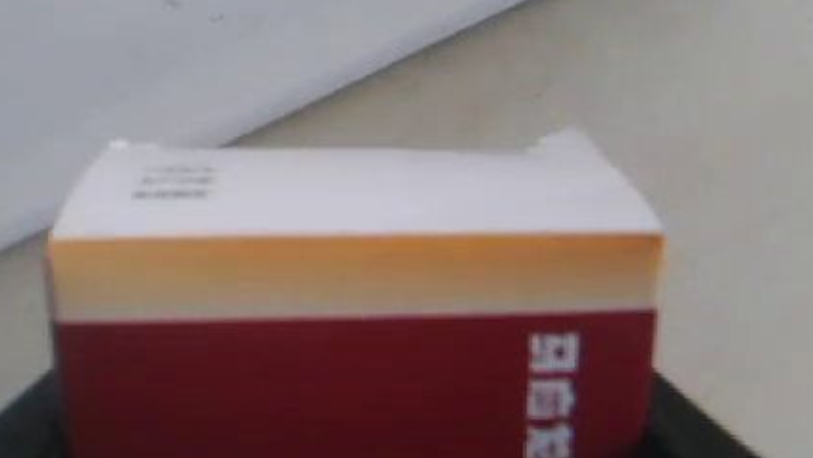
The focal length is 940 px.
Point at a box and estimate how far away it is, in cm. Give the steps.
Pixel: (354, 372)
Edge pixels: (63, 408), (647, 393)
Apparent size = sqrt((647 - 63)^2 + (408 - 393)^2) = 584 px
Physical size: about 5.7 cm
Depth = focal length * physical size / apparent size = 940 * 5.7 / 584 = 9.2 cm
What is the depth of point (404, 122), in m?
0.235
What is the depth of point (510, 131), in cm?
23.8
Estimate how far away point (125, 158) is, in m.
0.111
